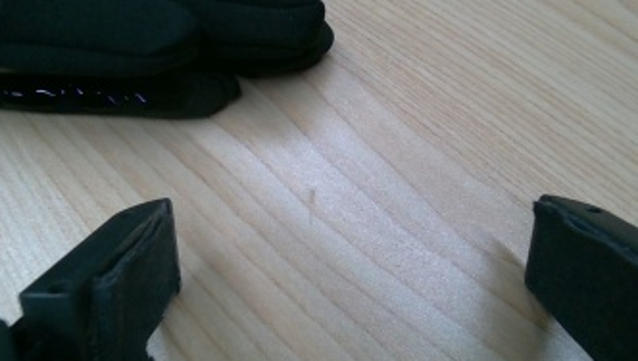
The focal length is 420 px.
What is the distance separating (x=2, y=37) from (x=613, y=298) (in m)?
0.15

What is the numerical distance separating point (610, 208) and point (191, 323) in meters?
0.12

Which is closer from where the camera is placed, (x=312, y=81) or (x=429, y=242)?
(x=429, y=242)

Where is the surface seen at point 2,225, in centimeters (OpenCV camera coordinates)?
(-8.2, 1.2, 10.7)

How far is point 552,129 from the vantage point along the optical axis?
0.13 metres

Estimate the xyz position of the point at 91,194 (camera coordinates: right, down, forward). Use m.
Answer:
(-0.062, 0.004, 0.113)

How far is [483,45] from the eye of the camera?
14.3cm

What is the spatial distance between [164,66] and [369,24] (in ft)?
0.24

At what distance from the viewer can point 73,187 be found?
11.4cm

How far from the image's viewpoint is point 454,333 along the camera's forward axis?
0.322 feet

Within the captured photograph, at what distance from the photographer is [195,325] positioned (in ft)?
0.32

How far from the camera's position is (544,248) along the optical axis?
0.08m

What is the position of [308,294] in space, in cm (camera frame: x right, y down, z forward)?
(-0.3, 2.8, 10.1)

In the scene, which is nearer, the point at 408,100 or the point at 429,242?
the point at 429,242

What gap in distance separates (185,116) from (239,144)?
1.9 centimetres

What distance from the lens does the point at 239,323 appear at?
9.8 centimetres

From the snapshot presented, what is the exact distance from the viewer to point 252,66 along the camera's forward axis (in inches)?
5.09

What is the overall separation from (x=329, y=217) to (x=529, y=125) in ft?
0.23

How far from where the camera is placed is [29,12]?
4.17 inches

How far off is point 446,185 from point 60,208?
4.13 inches
